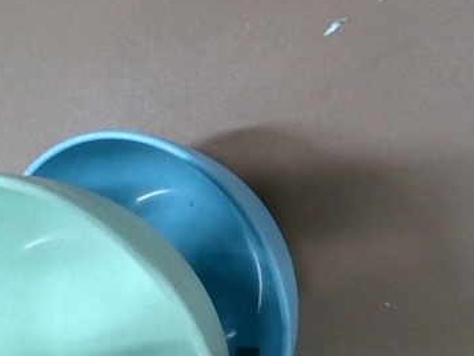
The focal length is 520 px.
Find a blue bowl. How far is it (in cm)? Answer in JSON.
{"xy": [213, 251], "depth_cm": 20.5}
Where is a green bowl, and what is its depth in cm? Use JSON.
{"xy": [5, 332], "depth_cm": 17.5}
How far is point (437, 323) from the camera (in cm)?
20.4
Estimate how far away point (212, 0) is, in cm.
22.1
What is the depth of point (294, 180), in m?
0.217
